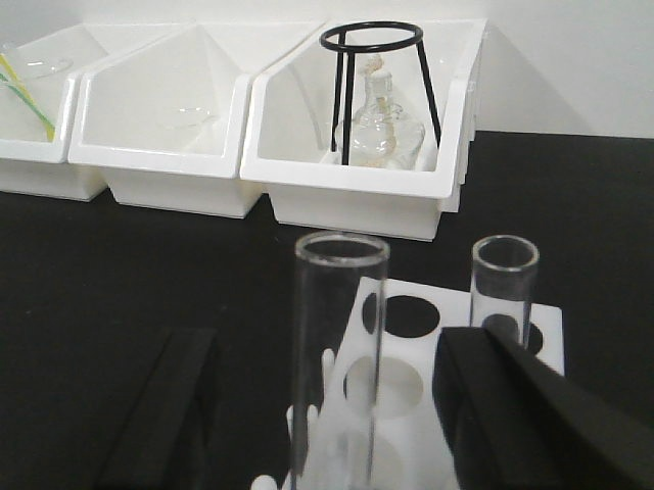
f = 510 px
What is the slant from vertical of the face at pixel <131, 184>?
Around 11 deg.
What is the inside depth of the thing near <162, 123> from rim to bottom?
Around 96 mm.
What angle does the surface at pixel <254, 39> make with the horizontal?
Around 81 deg.
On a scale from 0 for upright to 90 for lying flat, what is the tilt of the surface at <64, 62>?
Around 59 deg.
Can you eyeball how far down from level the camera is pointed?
Around 36 deg.
